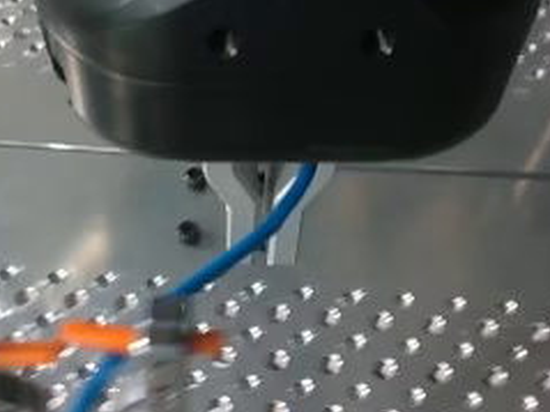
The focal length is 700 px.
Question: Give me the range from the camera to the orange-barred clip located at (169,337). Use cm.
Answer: 8.4

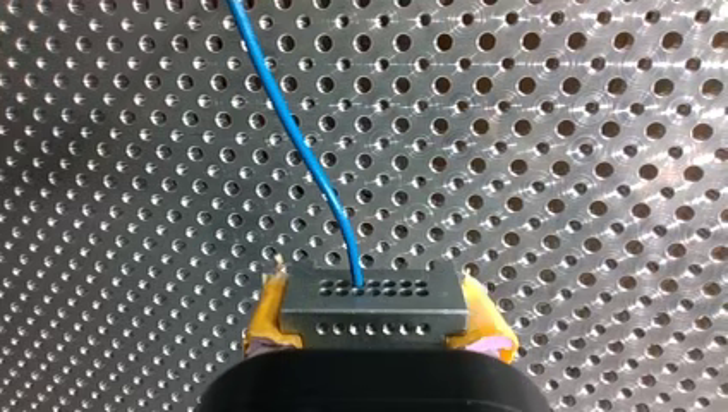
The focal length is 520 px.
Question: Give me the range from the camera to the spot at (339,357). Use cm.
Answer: 8.3

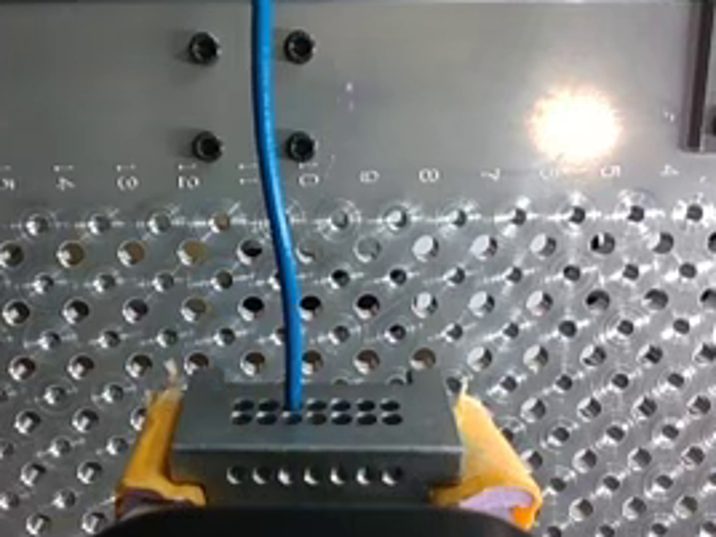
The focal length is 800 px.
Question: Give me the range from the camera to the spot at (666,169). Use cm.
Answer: 27.9

